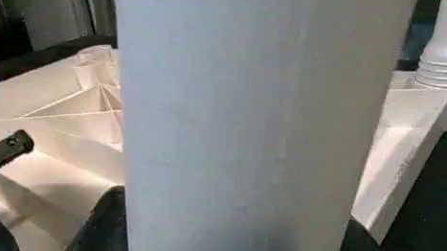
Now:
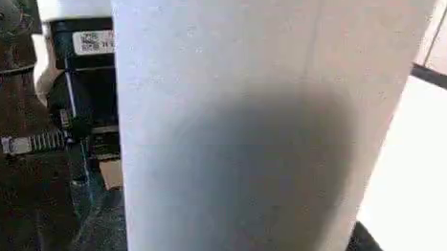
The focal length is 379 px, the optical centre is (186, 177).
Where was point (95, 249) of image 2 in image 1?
on the gripper
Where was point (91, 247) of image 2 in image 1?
on the gripper
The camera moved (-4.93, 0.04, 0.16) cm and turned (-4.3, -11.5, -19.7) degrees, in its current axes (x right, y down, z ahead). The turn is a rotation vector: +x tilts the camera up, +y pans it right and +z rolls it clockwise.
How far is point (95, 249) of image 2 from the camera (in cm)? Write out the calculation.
Match in image 1: it moves with the camera, so can't triangulate
Depth by eye: about 7.2 cm
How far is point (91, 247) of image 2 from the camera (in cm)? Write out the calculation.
Match in image 1: it moves with the camera, so can't triangulate
Depth by eye: about 7.2 cm
